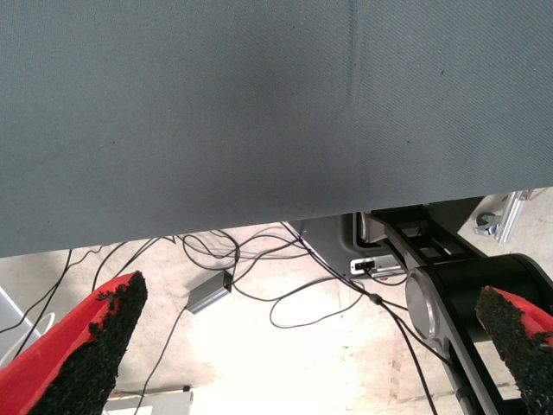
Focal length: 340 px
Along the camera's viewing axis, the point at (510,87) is 17.4 cm out.
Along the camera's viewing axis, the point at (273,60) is 15.9 cm out.
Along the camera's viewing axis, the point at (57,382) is 6.1 cm out.
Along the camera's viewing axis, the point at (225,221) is 20.6 cm out.
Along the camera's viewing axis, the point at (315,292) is 149.3 cm out.
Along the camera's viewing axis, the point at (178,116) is 17.0 cm out.
